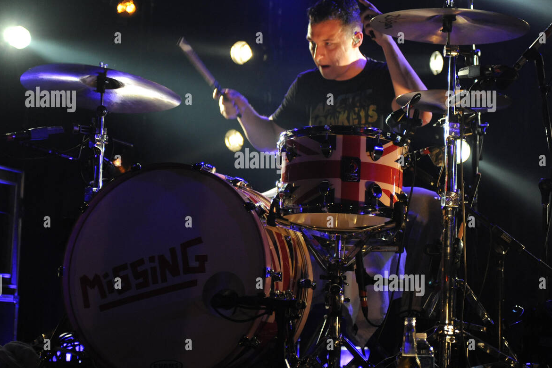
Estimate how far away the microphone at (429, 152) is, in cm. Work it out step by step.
Edges: (407, 156), (444, 156)
Physical size across the line of sight ≈ 19.5 cm
Size in the image = 444 − 407 = 37 px
Focal length ≈ 650 px
Depth = focal length × physical size / size in the image = 650 × 19.5 / 37 = 342.6 cm
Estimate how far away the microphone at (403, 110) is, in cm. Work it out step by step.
Edges: (385, 123), (421, 94)
Physical size across the line of sight ≈ 22.0 cm
Size in the image = √((421 − 385)² + (123 − 94)²) = 46 px
Depth = focal length × physical size / size in the image = 650 × 22.0 / 46 = 310.9 cm
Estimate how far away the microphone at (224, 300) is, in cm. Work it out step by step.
Edges: (211, 300), (239, 300)
Physical size across the line of sight ≈ 11.5 cm
Size in the image = 239 − 211 = 28 px
Depth = focal length × physical size / size in the image = 650 × 11.5 / 28 = 267.0 cm
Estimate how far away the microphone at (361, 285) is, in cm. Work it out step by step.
Edges: (357, 252), (367, 319)
Physical size across the line of sight ≈ 30.5 cm
Size in the image = √((367 − 357)² + (319 − 252)²) = 68 px
Depth = focal length × physical size / size in the image = 650 × 30.5 / 68 = 291.5 cm
